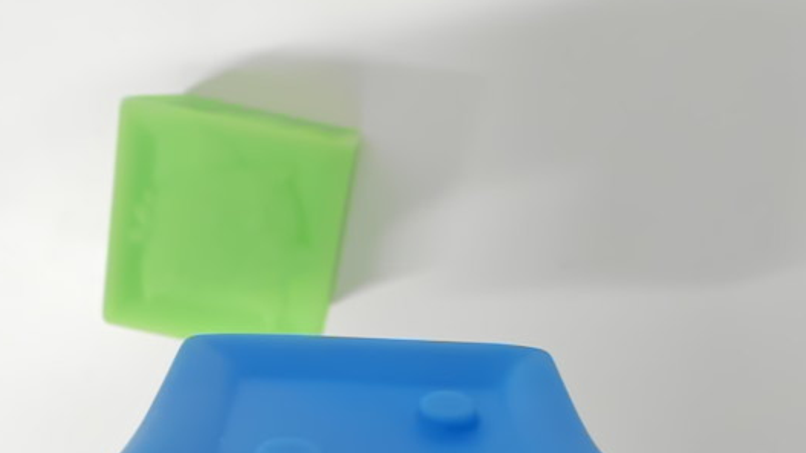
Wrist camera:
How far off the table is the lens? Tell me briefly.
The camera is 0.233m above the table.
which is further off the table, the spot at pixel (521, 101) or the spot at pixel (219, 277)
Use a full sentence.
Of the spot at pixel (521, 101) and the spot at pixel (219, 277), the spot at pixel (219, 277) is higher.
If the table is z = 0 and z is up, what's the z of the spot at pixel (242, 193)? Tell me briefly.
The spot at pixel (242, 193) is 0.050m above the table.
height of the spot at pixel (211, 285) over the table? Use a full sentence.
Measured up from the table, the spot at pixel (211, 285) is at 0.050m.
